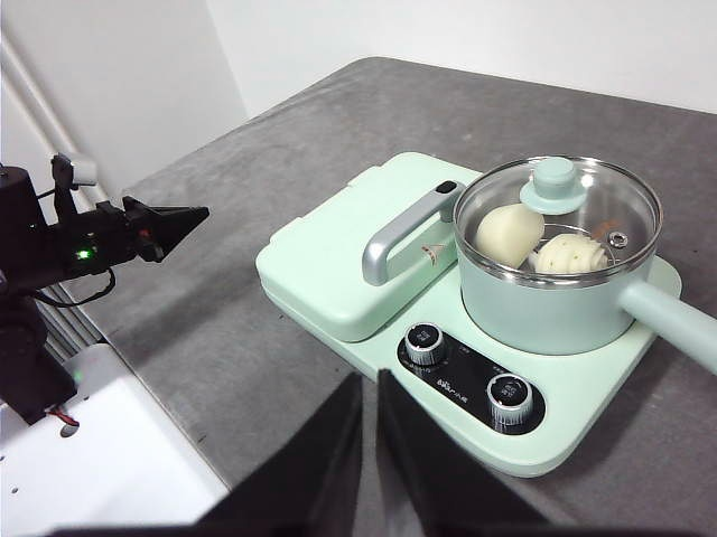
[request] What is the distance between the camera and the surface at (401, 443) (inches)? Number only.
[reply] 3.4
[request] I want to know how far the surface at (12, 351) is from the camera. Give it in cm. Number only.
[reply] 48.3
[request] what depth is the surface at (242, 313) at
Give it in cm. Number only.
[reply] 60.0
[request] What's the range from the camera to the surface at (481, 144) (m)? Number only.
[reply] 0.767
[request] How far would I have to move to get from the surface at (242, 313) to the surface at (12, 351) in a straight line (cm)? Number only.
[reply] 22.4
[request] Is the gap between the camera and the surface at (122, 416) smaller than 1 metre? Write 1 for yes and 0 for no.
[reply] 1
